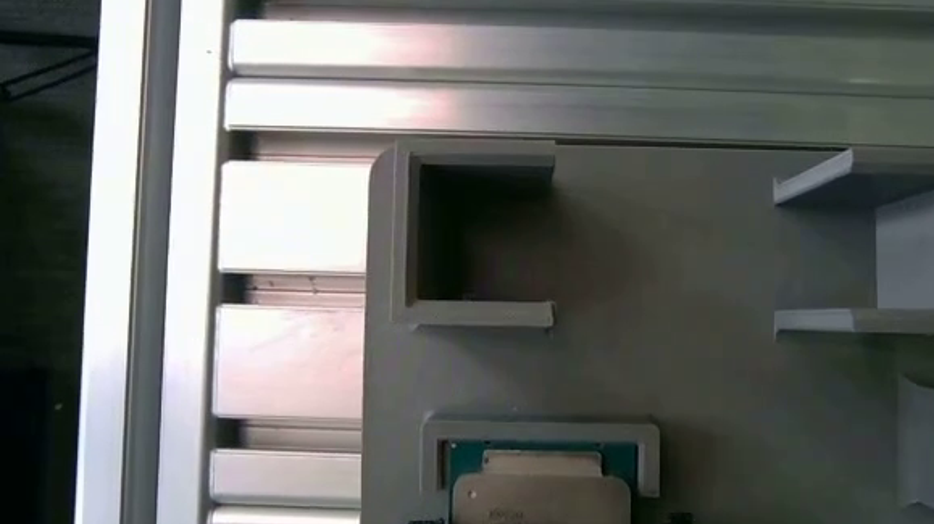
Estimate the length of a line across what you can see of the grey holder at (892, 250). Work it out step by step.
Actual size ≈ 3.8 cm
Endpoints: (892, 150), (892, 332)
Size in the image = 332 - 150 = 182 px
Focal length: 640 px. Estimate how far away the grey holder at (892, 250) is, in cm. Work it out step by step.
Depth = focal length * actual size / size in the image = 640 * 3.8 / 182 = 13.4 cm
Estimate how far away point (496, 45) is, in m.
0.178
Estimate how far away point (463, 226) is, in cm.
16.8
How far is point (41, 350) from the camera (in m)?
1.027
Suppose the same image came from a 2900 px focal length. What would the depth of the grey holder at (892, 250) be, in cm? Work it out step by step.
Depth = focal length * actual size / size in the image = 2900 * 3.8 / 182 = 60.5 cm
